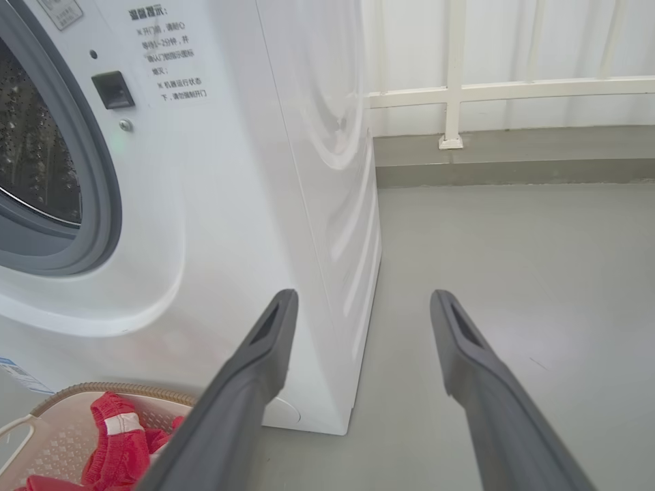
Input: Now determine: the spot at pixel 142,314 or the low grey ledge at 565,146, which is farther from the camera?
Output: The low grey ledge at 565,146
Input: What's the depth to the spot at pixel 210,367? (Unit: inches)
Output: 15.9 inches
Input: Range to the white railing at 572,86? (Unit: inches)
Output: 38.3 inches
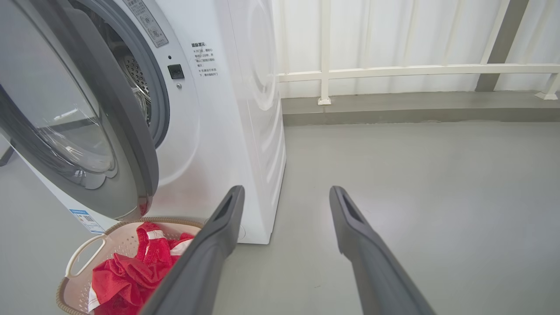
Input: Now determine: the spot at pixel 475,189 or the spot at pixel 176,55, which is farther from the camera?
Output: The spot at pixel 475,189
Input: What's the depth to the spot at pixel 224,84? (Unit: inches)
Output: 13.6 inches
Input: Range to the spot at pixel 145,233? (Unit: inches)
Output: 21.9 inches
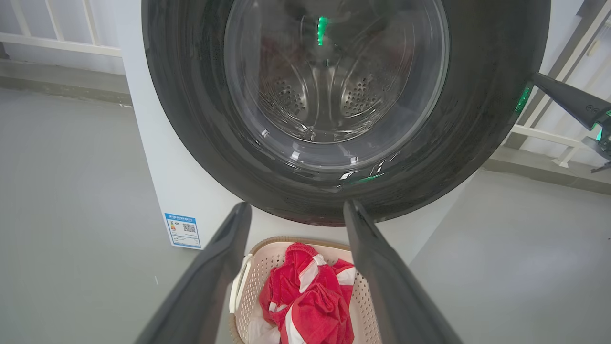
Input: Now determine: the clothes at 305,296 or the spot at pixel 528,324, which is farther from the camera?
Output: The spot at pixel 528,324
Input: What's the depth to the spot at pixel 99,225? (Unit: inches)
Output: 24.8 inches
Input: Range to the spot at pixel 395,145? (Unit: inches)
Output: 15.5 inches
